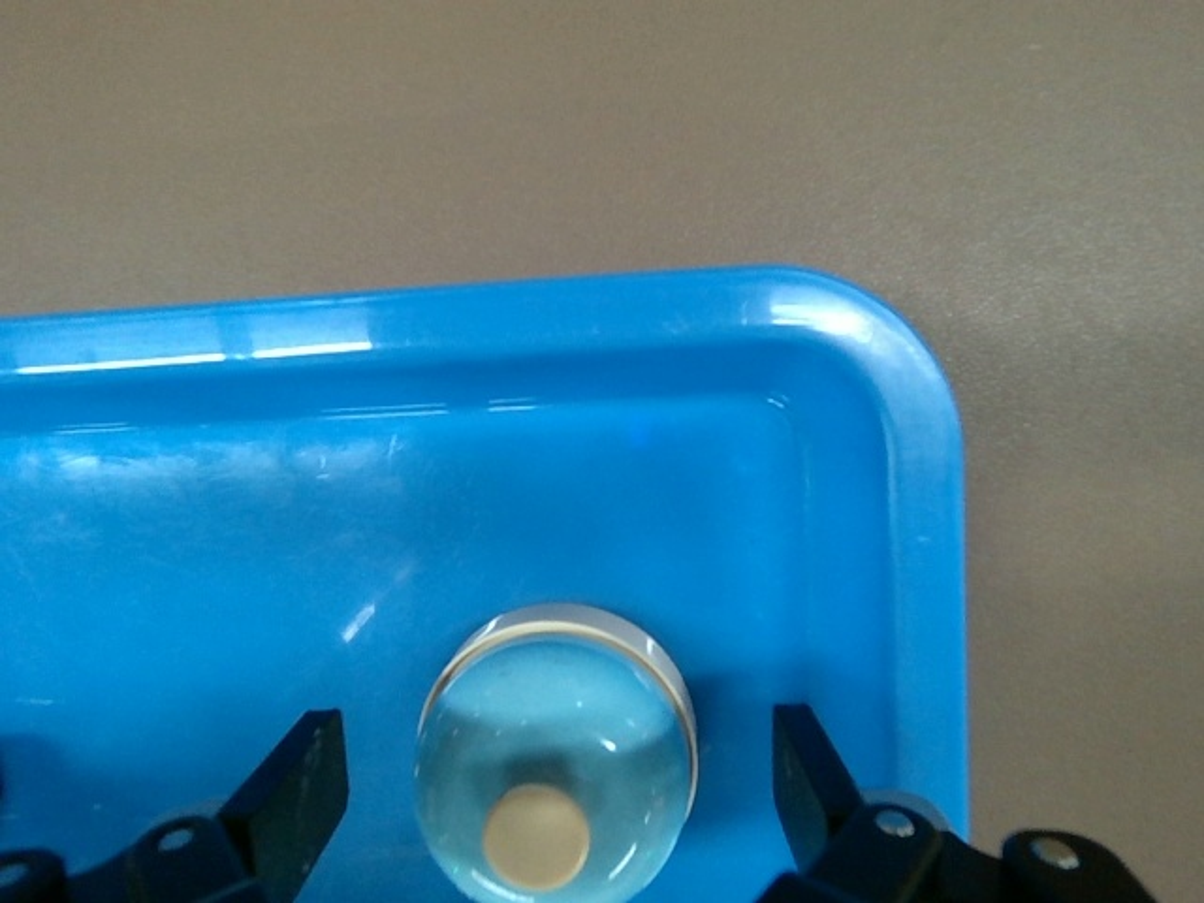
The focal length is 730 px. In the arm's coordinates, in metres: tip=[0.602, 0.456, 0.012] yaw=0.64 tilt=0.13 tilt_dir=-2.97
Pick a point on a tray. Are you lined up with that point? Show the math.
Tray: at (269, 503)
Spot straight below the gripper: (558, 719)
Error right in the image ≈ -0.072 m
Error up in the image ≈ 0.047 m
Image right, in the arm's axes = (cos(yaw), sin(yaw)) = (cos(0.64), sin(0.64)) = (0.802, 0.597)
Image up, in the arm's axes = (-sin(yaw), cos(yaw)) = (-0.597, 0.802)
Move = error right × image right + error up × image up = -0.072 × (0.802, 0.597) + 0.047 × (-0.597, 0.802) = (-0.086, -0.005) m
Target = tip + move = (0.602, 0.456) + (-0.086, -0.005) = (0.516, 0.451) m
Distance to move = √((-0.086)² + (-0.005)²) = 0.086 m
Lined up (within 0.02 m)? 0.086 ≥ 0.02, so no
